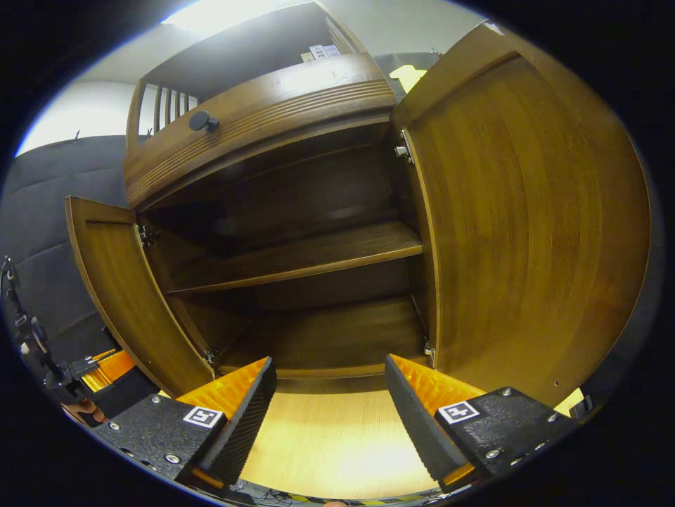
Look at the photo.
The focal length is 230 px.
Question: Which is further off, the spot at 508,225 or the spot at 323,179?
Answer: the spot at 323,179

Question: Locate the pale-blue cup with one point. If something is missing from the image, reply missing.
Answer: missing

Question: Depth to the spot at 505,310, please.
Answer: approximately 0.135 m

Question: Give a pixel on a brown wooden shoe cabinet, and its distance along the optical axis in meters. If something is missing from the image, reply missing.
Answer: 255,120, 0.253 m

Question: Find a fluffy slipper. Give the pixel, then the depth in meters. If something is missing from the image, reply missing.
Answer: missing

